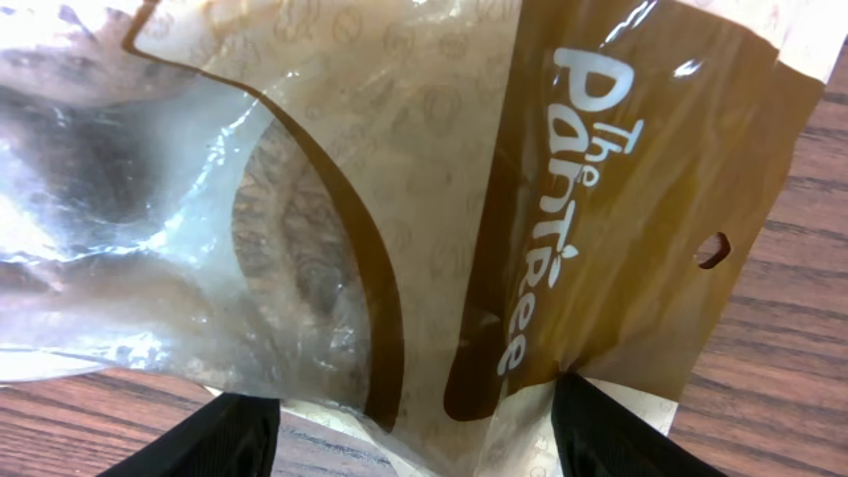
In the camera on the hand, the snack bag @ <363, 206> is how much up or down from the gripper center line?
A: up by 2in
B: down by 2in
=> A: up by 2in
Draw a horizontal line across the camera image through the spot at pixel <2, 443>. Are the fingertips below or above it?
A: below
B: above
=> B: above
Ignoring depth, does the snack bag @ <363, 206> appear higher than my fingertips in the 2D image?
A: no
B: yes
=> B: yes
